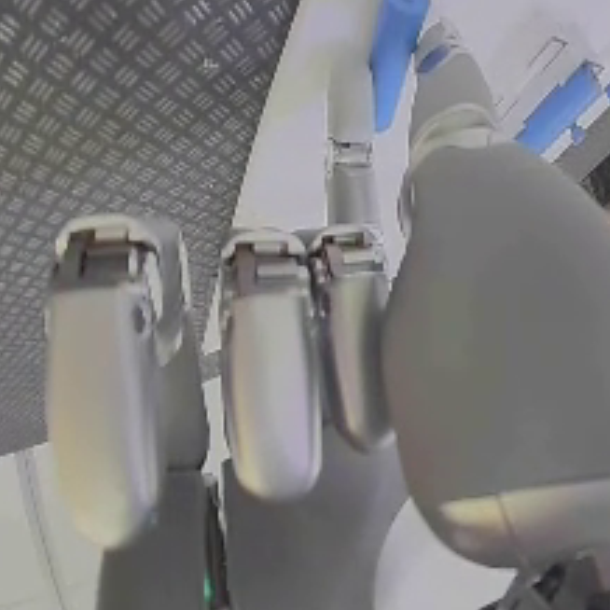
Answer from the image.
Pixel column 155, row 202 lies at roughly 15.5 centimetres from the camera.
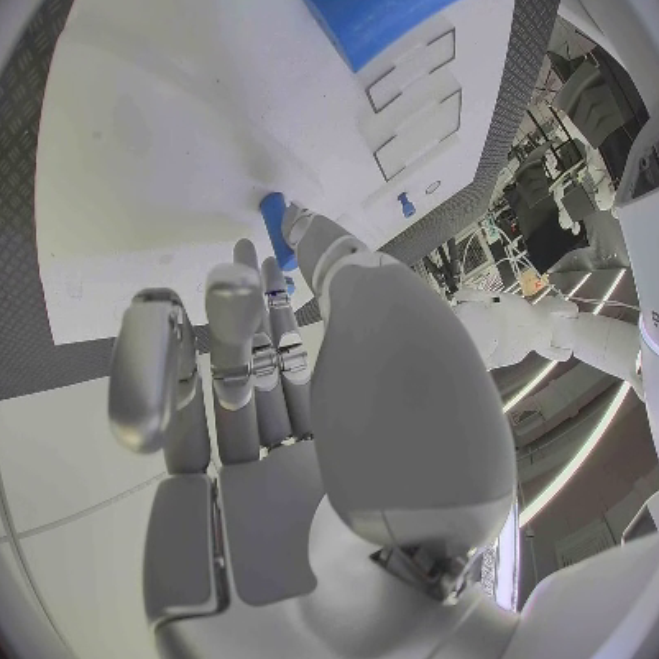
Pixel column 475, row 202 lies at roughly 40.8 centimetres from the camera.
